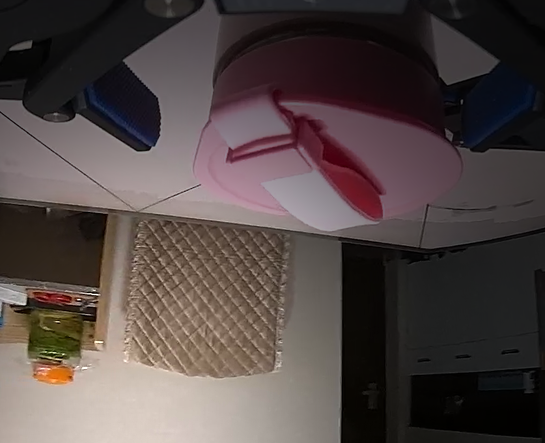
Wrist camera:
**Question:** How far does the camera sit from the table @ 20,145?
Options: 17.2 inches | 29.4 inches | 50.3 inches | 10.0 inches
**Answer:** 17.2 inches

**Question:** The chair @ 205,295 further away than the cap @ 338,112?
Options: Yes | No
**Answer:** Yes

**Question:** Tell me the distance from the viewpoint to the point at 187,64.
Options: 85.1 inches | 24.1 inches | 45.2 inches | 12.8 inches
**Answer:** 12.8 inches

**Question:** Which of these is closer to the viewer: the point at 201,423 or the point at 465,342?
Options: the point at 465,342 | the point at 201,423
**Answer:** the point at 201,423

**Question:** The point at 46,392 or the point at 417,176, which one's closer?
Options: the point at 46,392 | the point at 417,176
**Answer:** the point at 417,176

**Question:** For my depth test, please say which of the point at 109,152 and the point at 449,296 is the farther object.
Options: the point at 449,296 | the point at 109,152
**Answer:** the point at 449,296

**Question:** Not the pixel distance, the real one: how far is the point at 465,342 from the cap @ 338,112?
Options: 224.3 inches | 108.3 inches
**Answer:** 108.3 inches

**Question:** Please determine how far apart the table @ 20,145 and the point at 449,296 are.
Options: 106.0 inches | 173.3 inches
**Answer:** 106.0 inches

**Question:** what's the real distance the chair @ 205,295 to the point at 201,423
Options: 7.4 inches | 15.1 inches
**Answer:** 15.1 inches

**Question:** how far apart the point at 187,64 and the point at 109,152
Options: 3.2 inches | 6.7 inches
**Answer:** 6.7 inches

